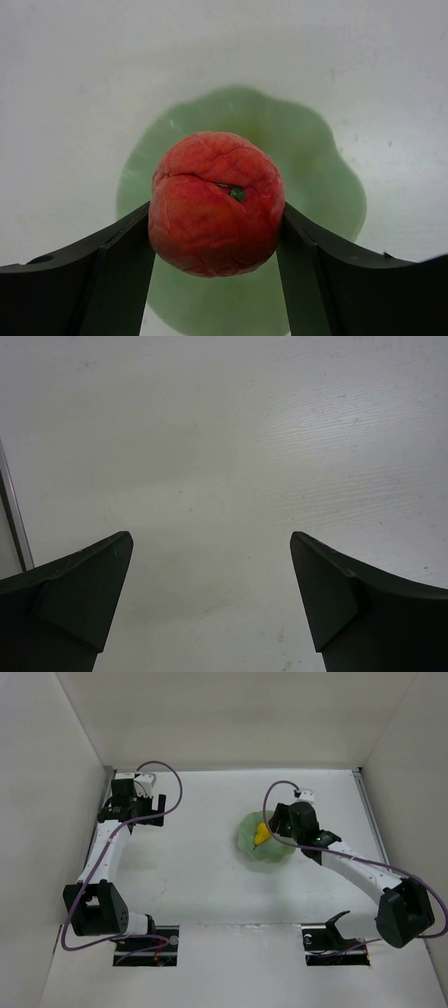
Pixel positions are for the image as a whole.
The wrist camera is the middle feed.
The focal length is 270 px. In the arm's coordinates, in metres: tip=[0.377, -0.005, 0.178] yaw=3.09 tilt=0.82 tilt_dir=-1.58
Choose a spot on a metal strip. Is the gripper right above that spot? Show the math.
Metal strip: at (13, 514)
Spot straight below the gripper: (221, 513)
Gap right in the image ≈ -0.255 m
Gap up in the image ≈ -0.001 m
Image right, in the arm's axes = (cos(yaw), sin(yaw)) = (cos(3.09), sin(3.09)) = (-0.999, 0.052)
Image up, in the arm's axes = (-sin(yaw), cos(yaw)) = (-0.052, -0.999)
Move = gap right × image right + gap up × image up = -0.255 × (-0.999, 0.052) + (-0.001) × (-0.052, -0.999) = (0.255, -0.012) m
Target = tip + move = (0.377, -0.005) + (0.255, -0.012) = (0.632, -0.017) m
Distance to move = √(0.255² + (-0.012)²) = 0.255 m
Lined up (within 0.02 m)? 0.255 ≥ 0.02, so no
